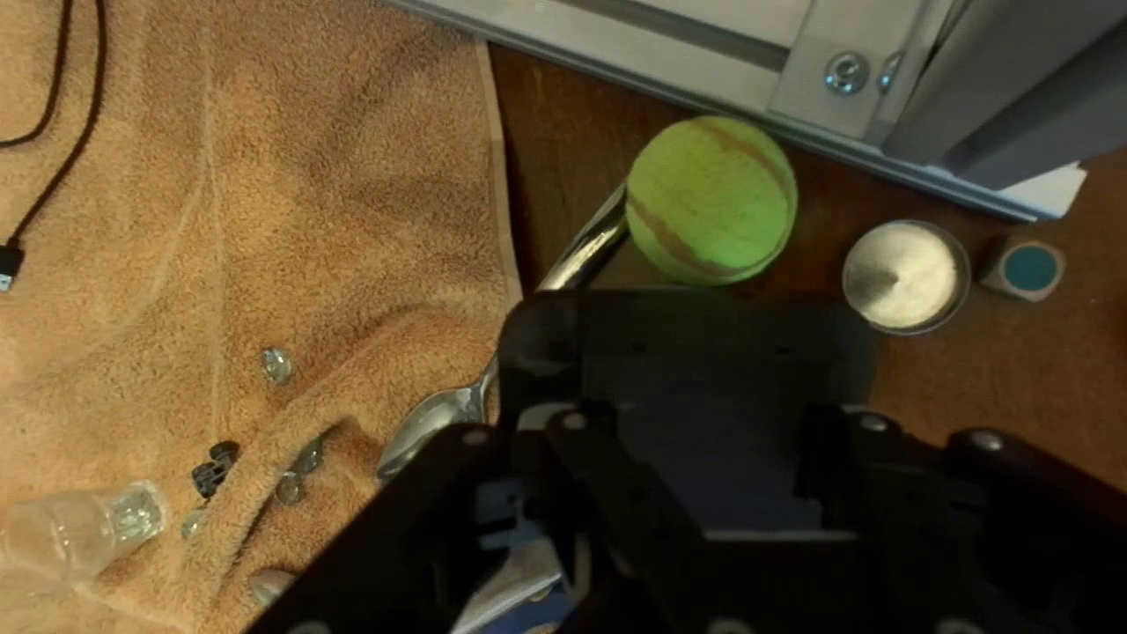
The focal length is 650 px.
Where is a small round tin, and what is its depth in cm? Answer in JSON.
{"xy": [907, 277], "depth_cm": 25.4}
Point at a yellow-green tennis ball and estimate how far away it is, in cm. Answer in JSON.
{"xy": [713, 202], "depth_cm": 20.0}
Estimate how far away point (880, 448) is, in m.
0.12
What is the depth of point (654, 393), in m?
0.14
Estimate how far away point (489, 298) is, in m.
0.30
